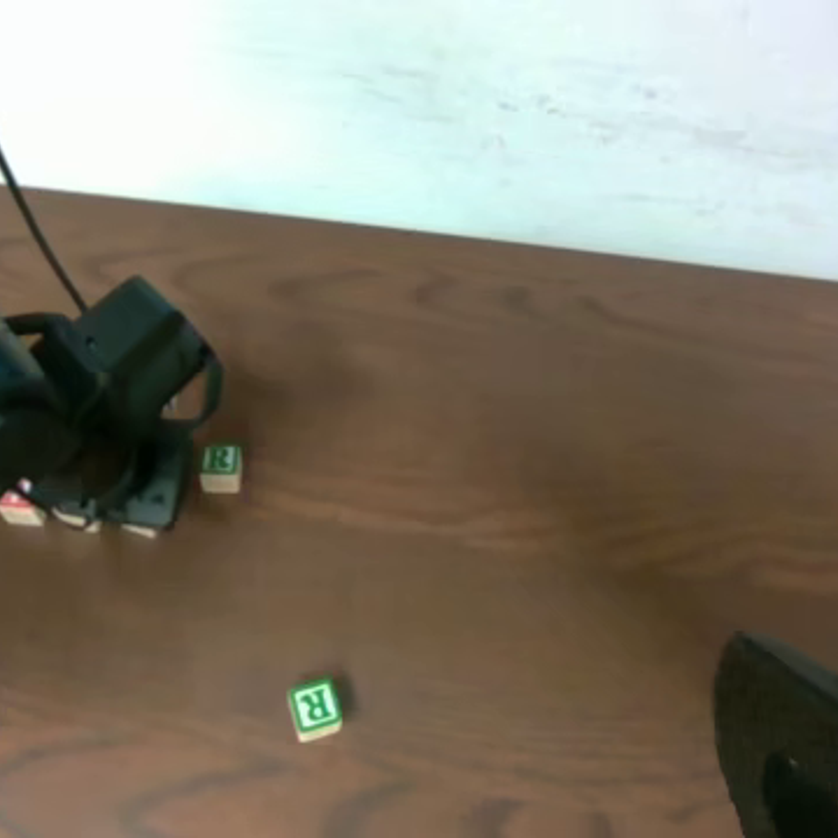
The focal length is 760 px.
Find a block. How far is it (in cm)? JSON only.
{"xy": [313, 697], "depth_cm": 50.5}
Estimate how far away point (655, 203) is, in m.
0.746
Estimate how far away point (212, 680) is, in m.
0.539
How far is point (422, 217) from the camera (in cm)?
80.3
